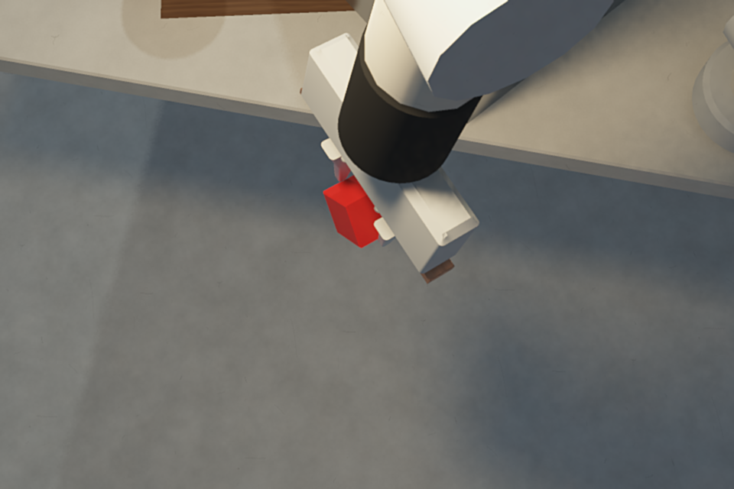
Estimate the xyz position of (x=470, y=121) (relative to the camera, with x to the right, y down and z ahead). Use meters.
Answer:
(0.084, -0.099, 0.769)

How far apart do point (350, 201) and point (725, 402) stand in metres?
1.001

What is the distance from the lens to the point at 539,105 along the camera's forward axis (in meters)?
0.772

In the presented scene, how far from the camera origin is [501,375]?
1.385m

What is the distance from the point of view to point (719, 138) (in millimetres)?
747

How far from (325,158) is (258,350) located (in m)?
0.316

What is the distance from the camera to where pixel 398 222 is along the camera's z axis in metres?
0.497

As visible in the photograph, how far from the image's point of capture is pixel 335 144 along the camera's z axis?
521mm

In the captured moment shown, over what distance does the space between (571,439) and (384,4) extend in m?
1.102

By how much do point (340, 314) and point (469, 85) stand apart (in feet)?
3.553

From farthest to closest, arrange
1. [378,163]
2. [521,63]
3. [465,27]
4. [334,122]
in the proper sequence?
[334,122]
[378,163]
[521,63]
[465,27]

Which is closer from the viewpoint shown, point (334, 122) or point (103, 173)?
point (334, 122)

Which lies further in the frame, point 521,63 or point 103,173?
point 103,173

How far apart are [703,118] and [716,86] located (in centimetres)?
2.7

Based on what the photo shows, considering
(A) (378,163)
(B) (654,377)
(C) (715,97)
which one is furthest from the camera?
(B) (654,377)

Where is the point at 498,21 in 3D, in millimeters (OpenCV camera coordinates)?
(42, -72, 308)

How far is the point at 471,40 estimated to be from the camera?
0.312 m

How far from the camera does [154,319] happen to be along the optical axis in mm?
1418

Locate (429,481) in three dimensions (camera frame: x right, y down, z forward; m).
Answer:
(0.088, 0.335, 1.345)

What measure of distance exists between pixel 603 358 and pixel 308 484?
1.519 feet

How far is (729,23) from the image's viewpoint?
680 millimetres

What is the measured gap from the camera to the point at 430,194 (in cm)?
46.8

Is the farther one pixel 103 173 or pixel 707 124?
pixel 103 173
